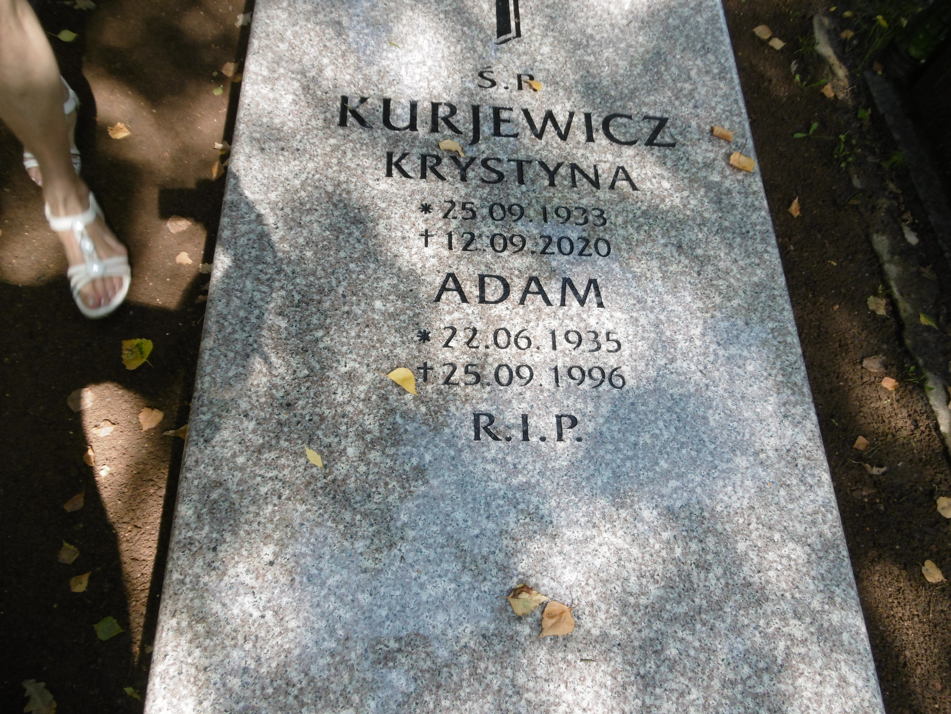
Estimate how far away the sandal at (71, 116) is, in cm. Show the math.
Edge pixels: (61, 75), (39, 185)
Actual size ≈ 21.1 cm
Size in the image = sqrt((61 - 39)^2 + (185 - 75)^2) = 112 px
Focal length ≈ 660 px
Depth = focal length * actual size / size in the image = 660 * 21.1 / 112 = 124.3 cm
